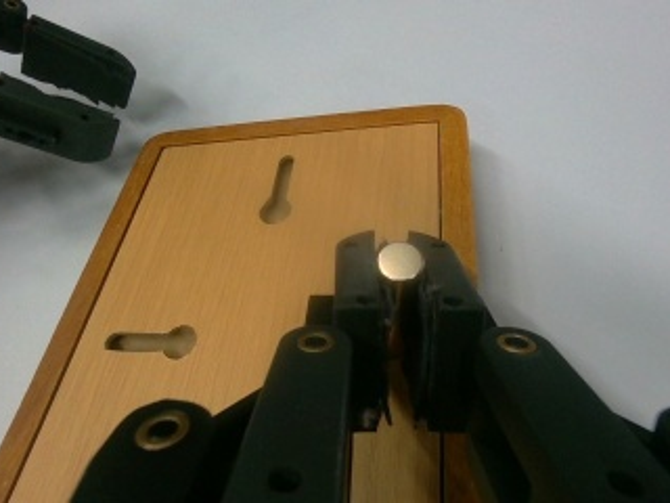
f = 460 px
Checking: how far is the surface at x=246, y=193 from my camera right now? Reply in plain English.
149 mm.
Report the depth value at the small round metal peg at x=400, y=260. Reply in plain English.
The small round metal peg at x=400, y=260 sits about 88 mm away.
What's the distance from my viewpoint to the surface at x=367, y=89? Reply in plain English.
199 mm or so.
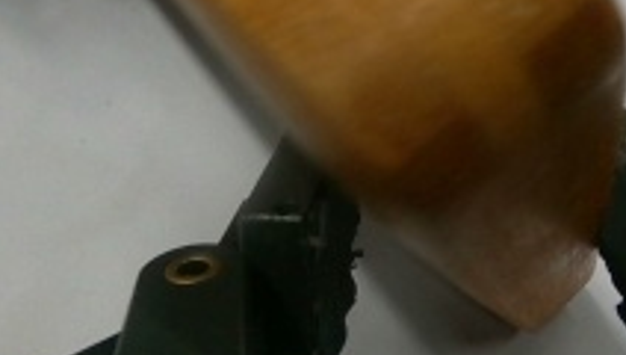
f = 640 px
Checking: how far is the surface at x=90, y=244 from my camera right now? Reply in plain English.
153 mm.
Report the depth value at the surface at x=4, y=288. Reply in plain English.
The surface at x=4, y=288 sits about 146 mm away.
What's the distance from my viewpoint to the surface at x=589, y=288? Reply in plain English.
147 mm or so.
